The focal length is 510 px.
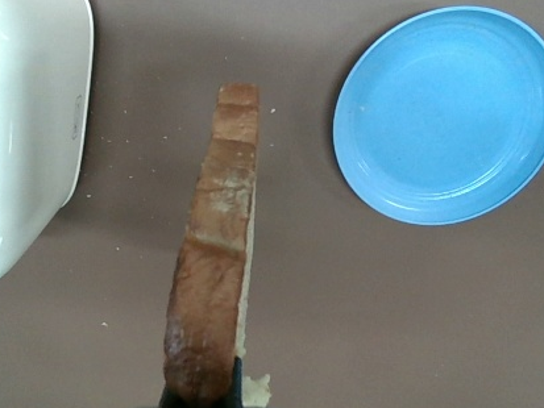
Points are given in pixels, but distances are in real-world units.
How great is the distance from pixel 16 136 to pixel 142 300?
28.7 cm

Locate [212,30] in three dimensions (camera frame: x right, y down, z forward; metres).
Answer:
(-0.051, -0.149, 0.434)

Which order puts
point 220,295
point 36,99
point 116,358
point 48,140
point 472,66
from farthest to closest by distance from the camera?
point 116,358 → point 472,66 → point 48,140 → point 36,99 → point 220,295

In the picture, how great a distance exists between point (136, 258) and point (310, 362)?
0.236 metres

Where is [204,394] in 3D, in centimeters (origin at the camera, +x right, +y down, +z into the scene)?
(-1.7, 4.6, 12.4)

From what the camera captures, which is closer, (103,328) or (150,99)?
(150,99)

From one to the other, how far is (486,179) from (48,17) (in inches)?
15.85

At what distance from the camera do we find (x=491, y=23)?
429mm

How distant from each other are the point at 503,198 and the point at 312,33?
0.237 meters

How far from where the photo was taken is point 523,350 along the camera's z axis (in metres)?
0.605

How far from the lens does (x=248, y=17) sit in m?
0.431

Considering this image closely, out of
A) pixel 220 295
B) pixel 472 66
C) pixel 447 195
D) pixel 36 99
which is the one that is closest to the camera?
pixel 220 295

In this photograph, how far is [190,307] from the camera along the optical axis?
0.121 meters

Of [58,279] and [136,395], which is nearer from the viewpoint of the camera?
[58,279]

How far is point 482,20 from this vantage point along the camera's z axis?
42.8cm

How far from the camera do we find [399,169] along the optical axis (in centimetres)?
49.0

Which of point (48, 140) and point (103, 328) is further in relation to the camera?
point (103, 328)

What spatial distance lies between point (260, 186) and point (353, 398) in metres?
0.303

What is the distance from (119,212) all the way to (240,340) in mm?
360

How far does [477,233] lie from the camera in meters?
0.534

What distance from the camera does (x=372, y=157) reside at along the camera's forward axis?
483mm

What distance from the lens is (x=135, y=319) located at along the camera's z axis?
1.839 ft

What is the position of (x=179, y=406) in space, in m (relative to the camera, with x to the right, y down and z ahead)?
(-0.024, 0.052, 0.130)
